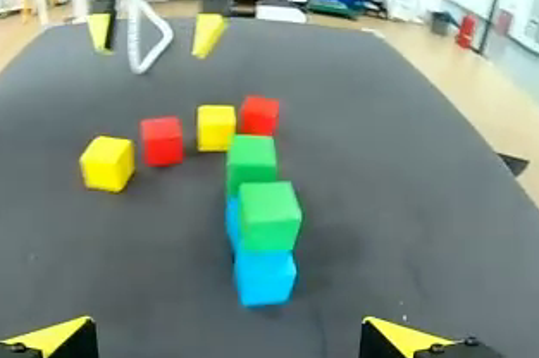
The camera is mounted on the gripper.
If the green cube at (271, 216) were nudged slightly to the right in the image, would the gap between it and the solid red cube at (164, 148) in the photo shrink?
no
Would the camera flash's light be stronger by the time it reached the green cube at (271, 216) than at the small glossy yellow cube at (217, 121)?
yes
Should a rope on the solid red cube at (164, 148) be pulled rightwards to centre it in the frame?
yes
Suppose a laser rangefinder on the camera measures both. Which reflection returns sooner, the solid red cube at (164, 148) or the green cube at (271, 216)?
the green cube
